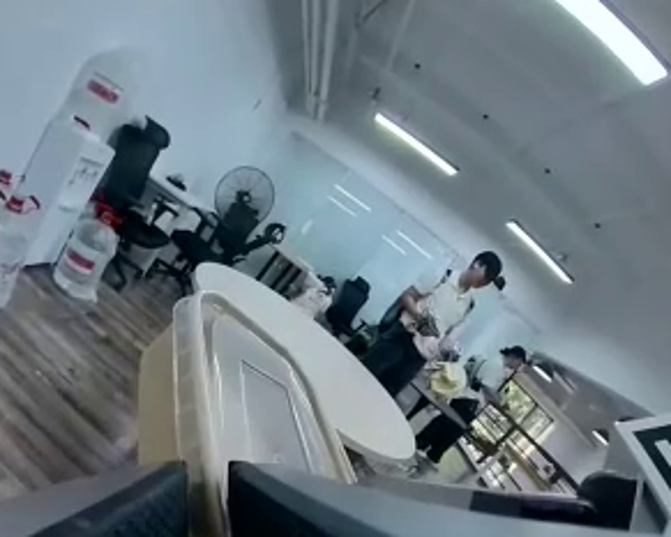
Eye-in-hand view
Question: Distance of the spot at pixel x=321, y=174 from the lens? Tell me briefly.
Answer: 20.9 feet or so.

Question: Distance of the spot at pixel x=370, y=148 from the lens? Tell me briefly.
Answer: 21.2 feet or so.

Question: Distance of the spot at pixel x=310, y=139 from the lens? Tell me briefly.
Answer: 20.6 feet or so.

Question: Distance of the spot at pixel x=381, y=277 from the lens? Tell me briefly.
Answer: 22.0 feet or so.

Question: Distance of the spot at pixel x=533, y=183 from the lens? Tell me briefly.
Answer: 20.1 feet or so.

